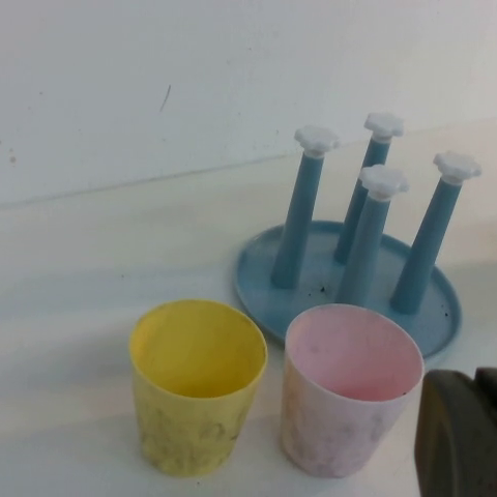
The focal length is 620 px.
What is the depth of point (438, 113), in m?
0.792
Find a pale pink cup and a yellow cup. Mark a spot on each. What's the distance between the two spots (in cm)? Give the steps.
Pale pink cup: at (352, 362), depth ≈ 38.5 cm
Yellow cup: at (199, 352), depth ≈ 38.4 cm
Offset across the image ≈ 9.4 cm
Depth offset = 38.5 - 38.4 = 0.1 cm
Distance = sqrt(offset across the image^2 + depth offset^2) = sqrt(9.4^2 + 0.1^2) = 9.4 cm
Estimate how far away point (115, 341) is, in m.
0.444
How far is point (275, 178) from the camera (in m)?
0.662
